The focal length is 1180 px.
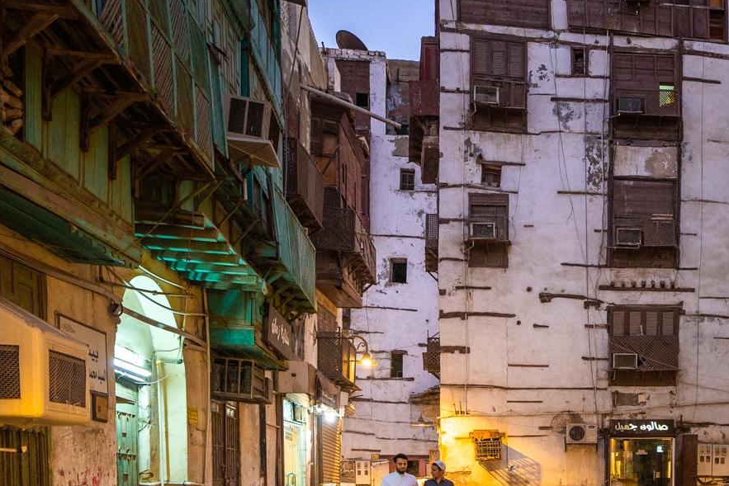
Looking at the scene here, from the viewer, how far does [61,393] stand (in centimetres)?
941

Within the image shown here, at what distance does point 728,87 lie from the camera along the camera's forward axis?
35713mm

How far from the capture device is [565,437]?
110 ft

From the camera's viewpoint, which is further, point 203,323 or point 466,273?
point 466,273

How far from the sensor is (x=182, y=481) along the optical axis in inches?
625

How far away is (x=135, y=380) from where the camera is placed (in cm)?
1551

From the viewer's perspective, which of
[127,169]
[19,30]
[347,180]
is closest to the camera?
[19,30]

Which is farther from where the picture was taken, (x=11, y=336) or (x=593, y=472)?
(x=593, y=472)

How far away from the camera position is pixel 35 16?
320 inches

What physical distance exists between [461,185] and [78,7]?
27085 mm

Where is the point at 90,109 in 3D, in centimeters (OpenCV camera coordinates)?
(-235, -115, 1031)

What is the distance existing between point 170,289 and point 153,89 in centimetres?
577

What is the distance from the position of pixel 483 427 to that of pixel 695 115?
451 inches

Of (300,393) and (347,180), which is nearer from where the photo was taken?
(300,393)

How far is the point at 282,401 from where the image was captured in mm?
25054

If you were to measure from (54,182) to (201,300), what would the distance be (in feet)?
26.1

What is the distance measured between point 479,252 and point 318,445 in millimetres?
7929

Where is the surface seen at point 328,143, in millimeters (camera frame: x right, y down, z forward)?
(-882, -2431, 29053)

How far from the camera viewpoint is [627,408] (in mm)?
33841

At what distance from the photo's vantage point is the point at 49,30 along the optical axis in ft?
29.0

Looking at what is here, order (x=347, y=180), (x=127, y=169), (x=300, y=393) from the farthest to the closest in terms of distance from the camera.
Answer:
1. (x=347, y=180)
2. (x=300, y=393)
3. (x=127, y=169)

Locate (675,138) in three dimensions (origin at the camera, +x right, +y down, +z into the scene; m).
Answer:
(9.42, -3.17, 35.29)

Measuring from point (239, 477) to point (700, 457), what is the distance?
17.8 meters
